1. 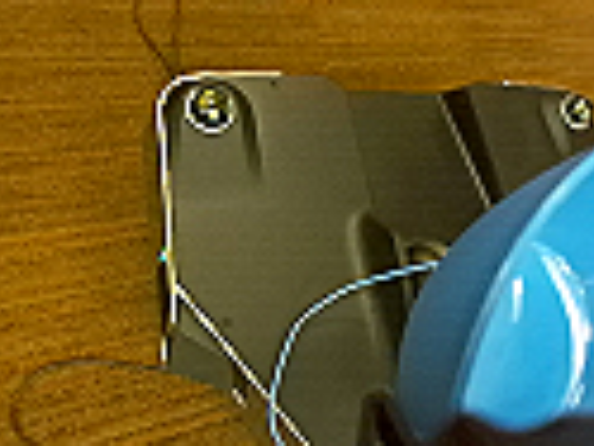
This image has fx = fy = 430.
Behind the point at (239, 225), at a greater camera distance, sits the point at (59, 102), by 9.2 inches.
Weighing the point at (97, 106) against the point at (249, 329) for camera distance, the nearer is the point at (249, 329).
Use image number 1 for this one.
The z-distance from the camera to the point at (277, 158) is 18.9 inches.
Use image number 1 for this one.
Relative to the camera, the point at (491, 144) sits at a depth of 22.8 inches.
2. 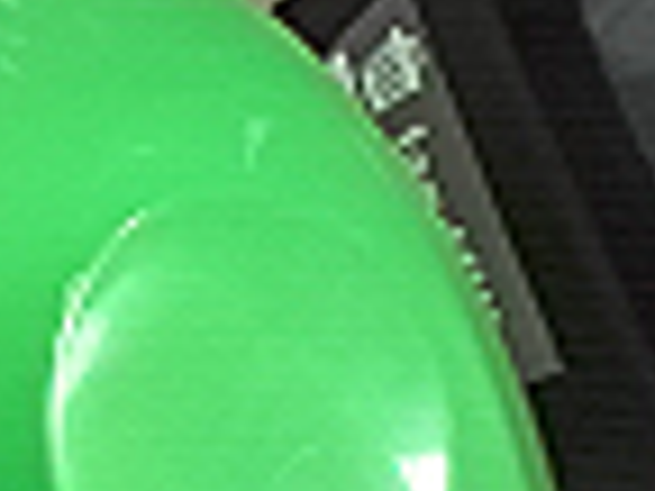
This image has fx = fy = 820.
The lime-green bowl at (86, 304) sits 7.5 inches from the camera.
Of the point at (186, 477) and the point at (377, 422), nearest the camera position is the point at (377, 422).
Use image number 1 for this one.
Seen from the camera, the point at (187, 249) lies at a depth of 16.7 inches.
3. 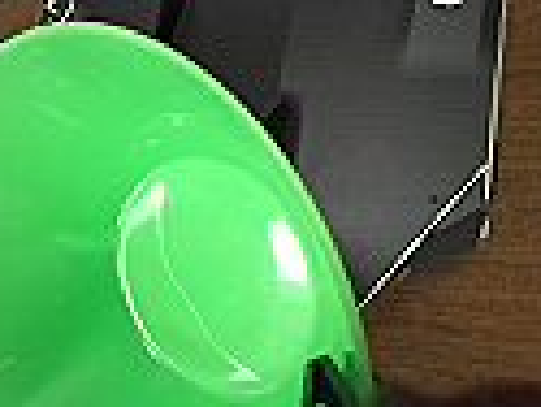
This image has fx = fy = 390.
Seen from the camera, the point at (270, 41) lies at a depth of 19.7 inches.
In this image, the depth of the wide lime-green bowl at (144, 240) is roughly 7.4 inches.
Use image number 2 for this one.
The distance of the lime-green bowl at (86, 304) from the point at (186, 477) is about 1.8 inches.
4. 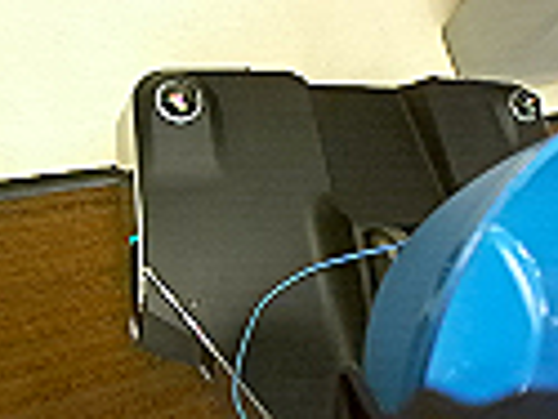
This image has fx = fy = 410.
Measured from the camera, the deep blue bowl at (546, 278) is 7.1 inches away.
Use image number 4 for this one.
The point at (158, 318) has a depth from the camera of 16.2 inches.
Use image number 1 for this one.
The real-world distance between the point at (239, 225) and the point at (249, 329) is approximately 4.1 inches.
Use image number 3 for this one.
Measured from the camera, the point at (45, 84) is 6.1 inches away.
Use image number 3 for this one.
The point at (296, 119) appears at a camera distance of 17.1 inches.
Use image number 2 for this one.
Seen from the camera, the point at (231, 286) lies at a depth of 6.5 inches.
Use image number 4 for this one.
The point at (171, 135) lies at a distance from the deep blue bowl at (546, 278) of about 15.4 inches.
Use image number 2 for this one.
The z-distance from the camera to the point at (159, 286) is 7.0 inches.
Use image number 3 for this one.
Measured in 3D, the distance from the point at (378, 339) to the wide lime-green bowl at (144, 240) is 23.6 inches.
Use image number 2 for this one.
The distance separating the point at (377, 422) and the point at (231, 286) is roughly 1.6 inches.
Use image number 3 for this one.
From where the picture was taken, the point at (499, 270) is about 20.2 inches away.
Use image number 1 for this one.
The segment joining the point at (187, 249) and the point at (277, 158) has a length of 5.5 inches.
